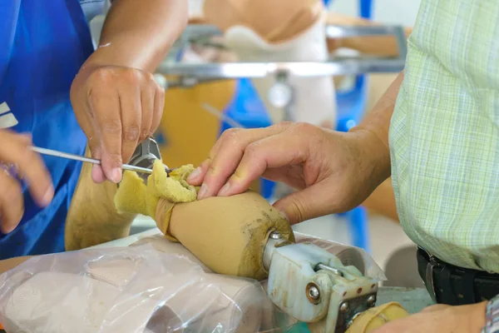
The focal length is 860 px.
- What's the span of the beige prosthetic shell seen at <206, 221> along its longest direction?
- 0.172 m
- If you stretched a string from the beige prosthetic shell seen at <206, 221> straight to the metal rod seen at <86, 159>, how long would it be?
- 0.151 m
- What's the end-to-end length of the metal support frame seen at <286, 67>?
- 0.488 m
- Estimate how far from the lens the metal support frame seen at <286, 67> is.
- 1.642 m
